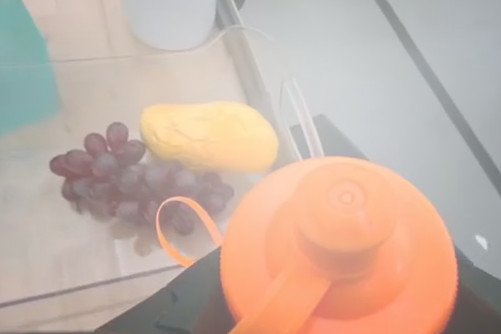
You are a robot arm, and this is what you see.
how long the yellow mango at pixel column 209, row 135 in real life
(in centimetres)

It's about 11.0 cm long.

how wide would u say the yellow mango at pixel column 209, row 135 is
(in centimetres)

Close to 5.3 cm.

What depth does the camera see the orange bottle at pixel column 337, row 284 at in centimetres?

It's about 6.9 cm away.

